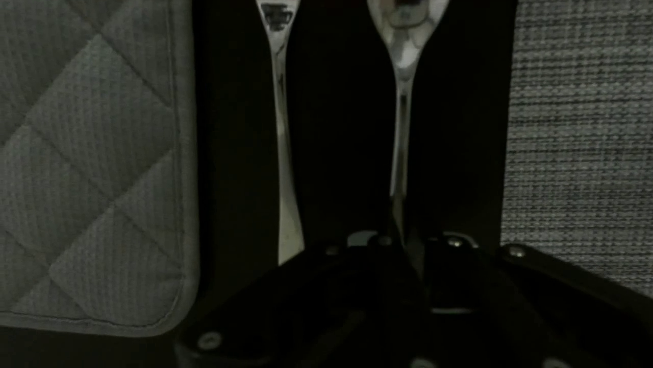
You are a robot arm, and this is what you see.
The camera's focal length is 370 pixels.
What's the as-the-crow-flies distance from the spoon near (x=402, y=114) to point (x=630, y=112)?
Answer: about 9.2 cm
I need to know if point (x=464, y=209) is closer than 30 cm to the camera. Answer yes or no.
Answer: yes
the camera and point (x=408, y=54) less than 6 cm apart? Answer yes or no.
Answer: no
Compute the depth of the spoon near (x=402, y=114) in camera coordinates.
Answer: about 15.8 cm
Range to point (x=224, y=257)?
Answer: about 18.4 cm
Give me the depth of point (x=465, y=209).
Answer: about 16.9 cm
